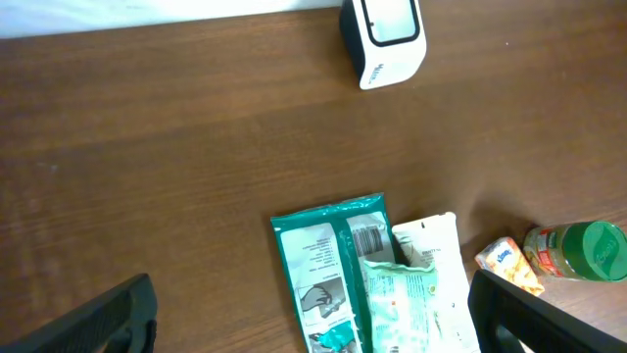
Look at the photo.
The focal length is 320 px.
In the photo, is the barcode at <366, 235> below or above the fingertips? The barcode at <366, 235> appears above the fingertips in the photo.
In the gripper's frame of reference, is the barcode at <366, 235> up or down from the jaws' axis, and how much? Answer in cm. The gripper's vertical error to the barcode at <366, 235>, expressed in its own frame, is 15.5 cm down.
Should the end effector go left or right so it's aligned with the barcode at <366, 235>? Right for the barcode at <366, 235>.
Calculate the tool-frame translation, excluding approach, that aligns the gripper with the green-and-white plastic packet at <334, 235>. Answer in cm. It's 2.3 cm right and 14.9 cm down in the gripper's frame.
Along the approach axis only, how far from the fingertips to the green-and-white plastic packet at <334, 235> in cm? 22.8 cm.
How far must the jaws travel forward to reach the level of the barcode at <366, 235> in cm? 23.7 cm.
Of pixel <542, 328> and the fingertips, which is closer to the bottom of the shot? Pixel <542, 328> is closer to the bottom edge than the fingertips.
